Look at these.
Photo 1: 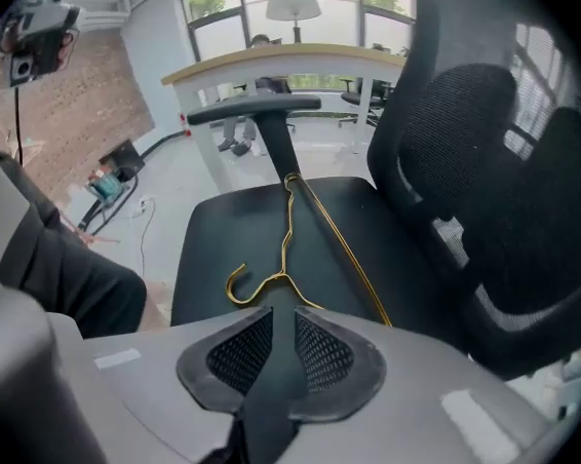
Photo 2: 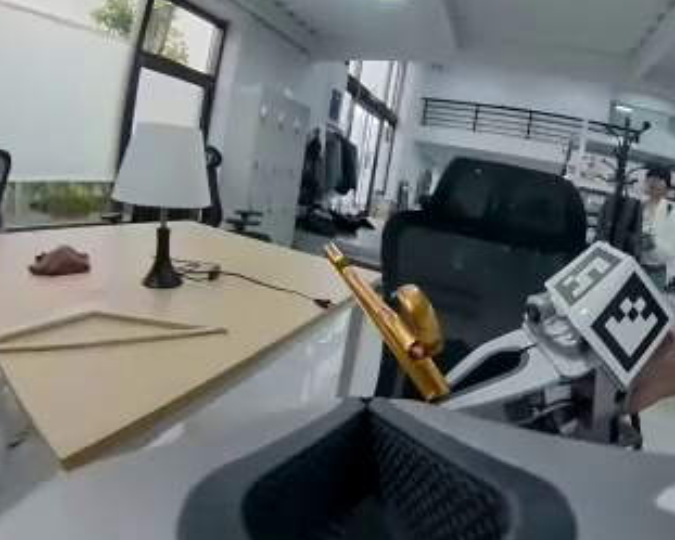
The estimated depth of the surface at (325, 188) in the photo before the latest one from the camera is 34 centimetres.
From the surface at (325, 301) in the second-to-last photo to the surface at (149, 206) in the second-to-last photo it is 157 centimetres.
